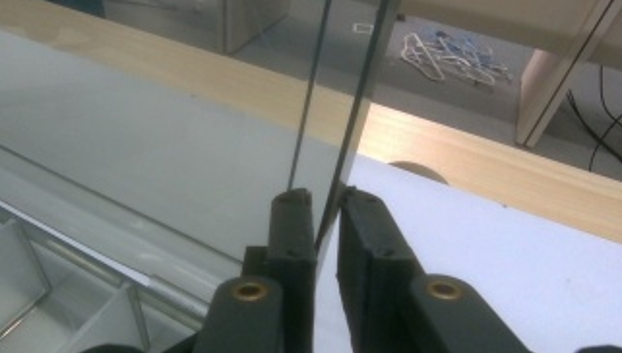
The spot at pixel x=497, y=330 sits 0.06 metres from the camera.
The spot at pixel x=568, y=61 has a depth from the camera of 1.34 metres.
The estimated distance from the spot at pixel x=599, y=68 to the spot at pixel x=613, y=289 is 2.18 metres.
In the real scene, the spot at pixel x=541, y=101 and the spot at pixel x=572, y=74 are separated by 0.12 metres, point to point.
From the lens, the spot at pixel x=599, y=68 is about 1.98 metres away.
